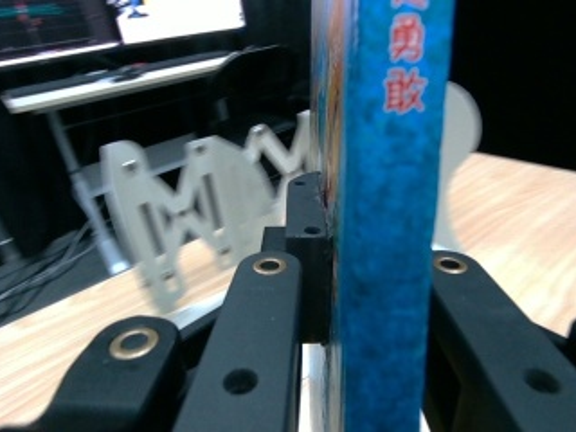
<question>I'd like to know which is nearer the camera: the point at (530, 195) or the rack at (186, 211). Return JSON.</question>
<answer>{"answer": "rack at (186, 211)"}</answer>
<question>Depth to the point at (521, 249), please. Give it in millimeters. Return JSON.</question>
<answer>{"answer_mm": 388}</answer>
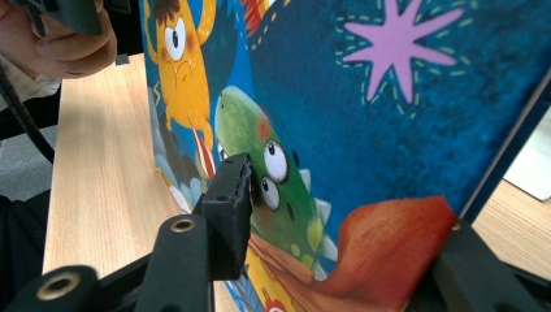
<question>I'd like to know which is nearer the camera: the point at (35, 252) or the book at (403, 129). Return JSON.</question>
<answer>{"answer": "book at (403, 129)"}</answer>
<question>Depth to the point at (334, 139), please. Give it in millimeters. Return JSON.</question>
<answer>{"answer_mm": 65}</answer>
